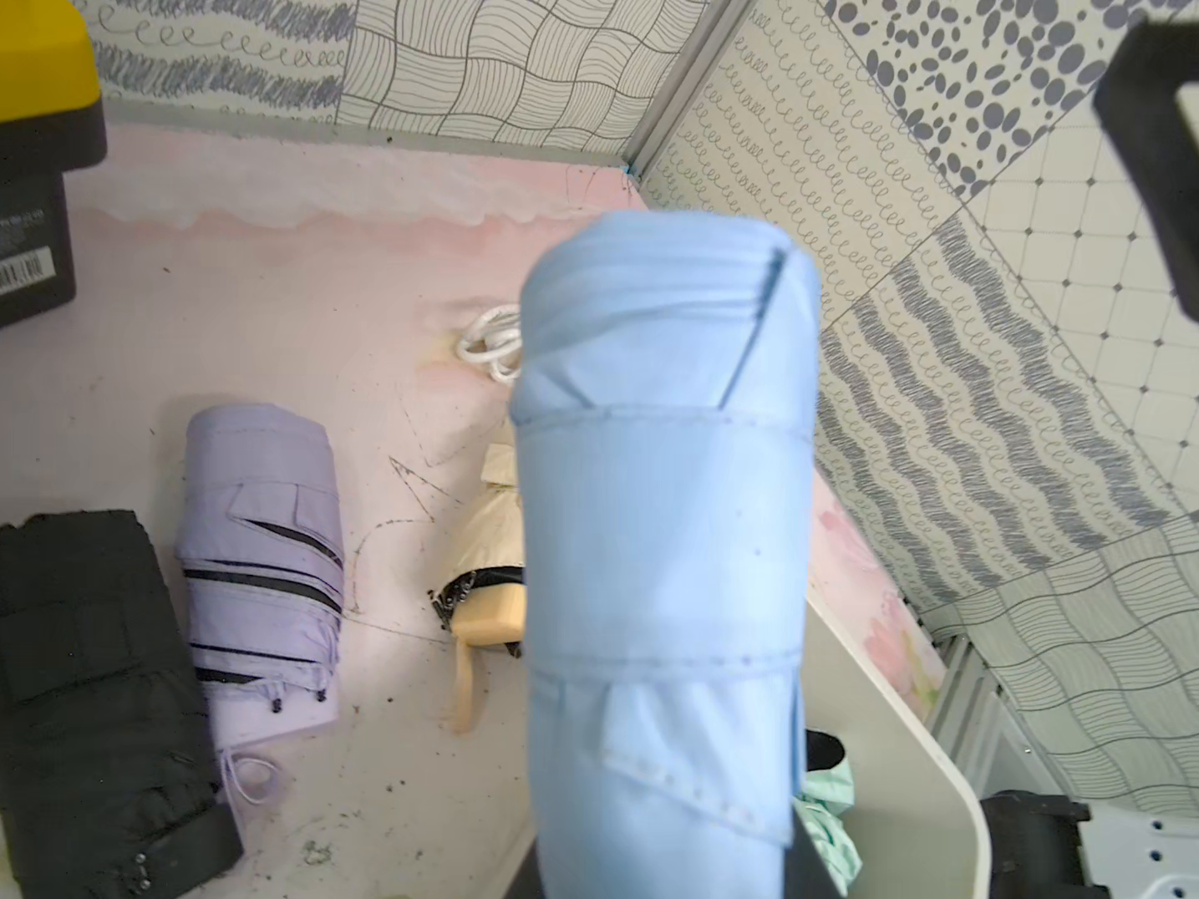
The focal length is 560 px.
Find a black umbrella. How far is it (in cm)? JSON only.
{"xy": [78, 696], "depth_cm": 21.8}
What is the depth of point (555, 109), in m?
0.635
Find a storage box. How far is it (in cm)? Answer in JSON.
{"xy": [920, 739], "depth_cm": 34.3}
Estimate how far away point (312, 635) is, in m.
0.279
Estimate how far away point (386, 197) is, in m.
0.476
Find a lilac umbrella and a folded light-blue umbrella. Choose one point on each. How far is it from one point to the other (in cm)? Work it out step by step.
Lilac umbrella: at (261, 556), depth ≈ 27.6 cm
Folded light-blue umbrella: at (661, 565), depth ≈ 6.0 cm
Offset in the image plane ≈ 20.0 cm
Depth offset = 27.6 − 6.0 = 21.6 cm
Distance = √(offset in the image plane² + depth offset²) = √(20.0² + 21.6²) = 29.4 cm
